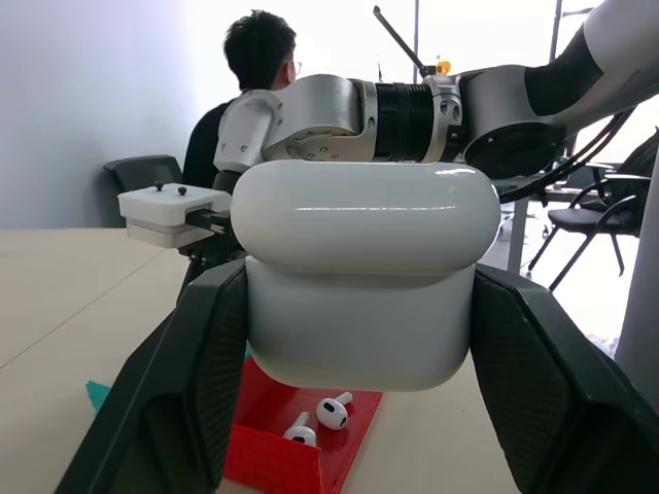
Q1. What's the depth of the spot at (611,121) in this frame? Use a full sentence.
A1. In camera coordinates, the spot at (611,121) has a depth of 28.8 centimeters.

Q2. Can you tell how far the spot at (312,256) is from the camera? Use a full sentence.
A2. Along the camera's viewing axis, the spot at (312,256) is 8.0 centimeters out.

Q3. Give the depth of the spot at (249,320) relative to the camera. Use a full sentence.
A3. The spot at (249,320) is at a depth of 9.2 centimeters.

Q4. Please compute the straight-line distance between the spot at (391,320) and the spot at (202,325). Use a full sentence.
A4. The straight-line distance between the spot at (391,320) and the spot at (202,325) is 3.9 centimeters.

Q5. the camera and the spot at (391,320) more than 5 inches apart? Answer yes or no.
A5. no

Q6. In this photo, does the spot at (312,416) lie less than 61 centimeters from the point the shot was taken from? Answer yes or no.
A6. yes

